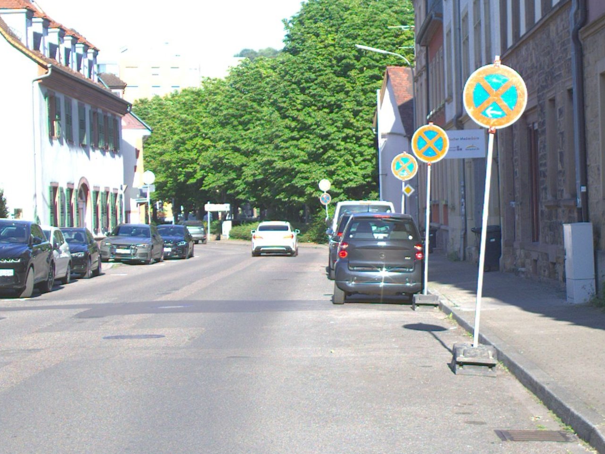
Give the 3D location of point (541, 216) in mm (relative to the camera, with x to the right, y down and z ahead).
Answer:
(5011, -228, 33835)

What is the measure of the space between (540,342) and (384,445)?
6.43 m

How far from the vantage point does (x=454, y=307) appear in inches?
995

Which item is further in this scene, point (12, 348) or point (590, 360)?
point (12, 348)

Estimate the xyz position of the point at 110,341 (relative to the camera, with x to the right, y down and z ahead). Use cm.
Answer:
(-237, 140, 1994)

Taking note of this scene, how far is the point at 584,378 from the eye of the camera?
14268 mm

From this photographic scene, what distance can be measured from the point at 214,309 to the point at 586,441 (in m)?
14.5

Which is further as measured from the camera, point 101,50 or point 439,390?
point 101,50

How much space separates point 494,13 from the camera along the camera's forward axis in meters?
40.0

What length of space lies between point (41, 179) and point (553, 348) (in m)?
42.2

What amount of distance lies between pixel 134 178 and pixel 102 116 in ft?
27.1

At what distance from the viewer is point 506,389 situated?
14.7 m

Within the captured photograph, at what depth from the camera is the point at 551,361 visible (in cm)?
1568

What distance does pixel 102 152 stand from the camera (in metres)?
66.7

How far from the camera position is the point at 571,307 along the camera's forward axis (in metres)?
22.6

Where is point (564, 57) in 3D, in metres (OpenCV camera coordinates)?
(4.63, -2.97, 28.52)

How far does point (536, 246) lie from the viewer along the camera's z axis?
3386cm

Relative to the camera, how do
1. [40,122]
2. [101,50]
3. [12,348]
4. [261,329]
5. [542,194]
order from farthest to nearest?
[101,50], [40,122], [542,194], [261,329], [12,348]

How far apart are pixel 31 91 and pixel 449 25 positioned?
15.2 meters

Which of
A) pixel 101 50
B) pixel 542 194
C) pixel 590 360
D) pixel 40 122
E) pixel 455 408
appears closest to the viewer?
pixel 455 408

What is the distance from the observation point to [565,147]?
29.4 metres

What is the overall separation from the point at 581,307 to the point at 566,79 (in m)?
7.13
